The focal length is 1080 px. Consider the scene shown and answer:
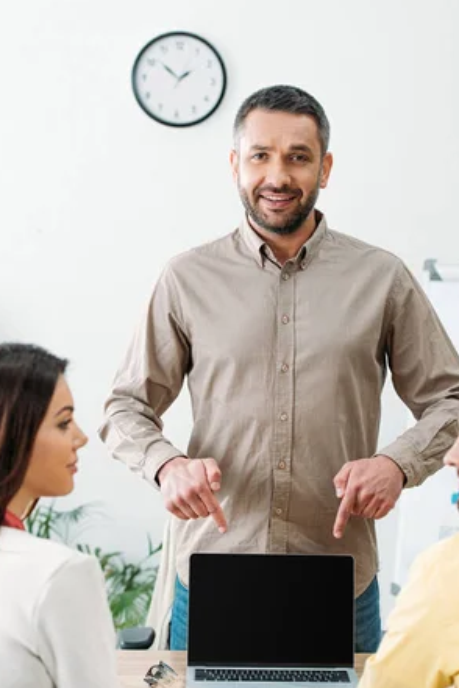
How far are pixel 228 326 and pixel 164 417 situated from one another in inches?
72.7

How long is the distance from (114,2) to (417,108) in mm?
1178

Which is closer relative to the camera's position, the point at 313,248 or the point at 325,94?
the point at 313,248

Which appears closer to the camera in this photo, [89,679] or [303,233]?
[89,679]

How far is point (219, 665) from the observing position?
190 centimetres

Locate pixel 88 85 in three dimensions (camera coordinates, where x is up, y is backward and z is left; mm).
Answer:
(958, -4045, 522)

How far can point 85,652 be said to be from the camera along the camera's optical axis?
52.0 inches

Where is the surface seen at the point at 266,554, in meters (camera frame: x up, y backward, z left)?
(-0.37, -1.90, -0.06)

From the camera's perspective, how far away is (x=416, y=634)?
4.50ft

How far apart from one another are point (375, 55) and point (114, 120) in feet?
3.25

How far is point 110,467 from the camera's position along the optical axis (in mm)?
4068

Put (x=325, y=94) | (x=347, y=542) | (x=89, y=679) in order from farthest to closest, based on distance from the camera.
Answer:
(x=325, y=94) > (x=347, y=542) > (x=89, y=679)

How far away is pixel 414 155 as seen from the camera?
4009mm

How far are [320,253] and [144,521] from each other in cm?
203

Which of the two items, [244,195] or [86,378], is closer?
[244,195]

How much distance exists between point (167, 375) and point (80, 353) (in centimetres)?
181

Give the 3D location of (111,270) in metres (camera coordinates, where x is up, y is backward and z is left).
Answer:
(0.27, -4.07, 0.44)

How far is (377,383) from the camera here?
7.46 feet

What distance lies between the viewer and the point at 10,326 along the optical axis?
4.09 meters

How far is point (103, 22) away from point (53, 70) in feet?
0.84

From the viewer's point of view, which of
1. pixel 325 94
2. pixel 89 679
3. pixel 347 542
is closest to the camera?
pixel 89 679

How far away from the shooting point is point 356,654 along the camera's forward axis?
205cm

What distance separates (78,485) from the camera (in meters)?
4.10
